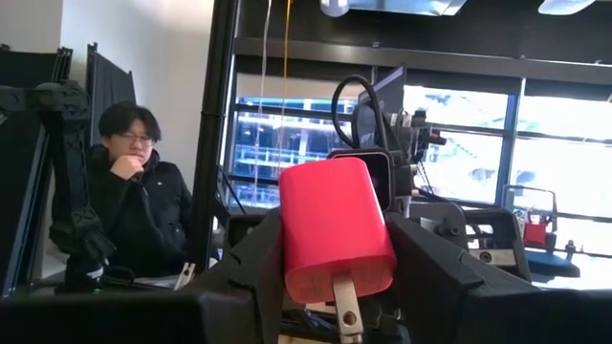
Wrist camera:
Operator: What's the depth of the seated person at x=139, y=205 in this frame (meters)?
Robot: 1.25 m
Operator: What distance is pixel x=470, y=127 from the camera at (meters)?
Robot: 3.46 m
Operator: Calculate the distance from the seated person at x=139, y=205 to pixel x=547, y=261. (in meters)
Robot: 2.97 m
